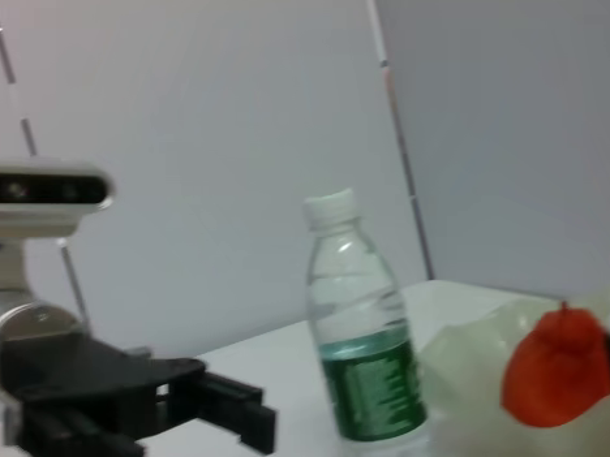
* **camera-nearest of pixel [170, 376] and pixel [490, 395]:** Pixel [170, 376].
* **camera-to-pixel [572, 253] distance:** 737 millimeters.
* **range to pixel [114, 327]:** 862 millimeters.
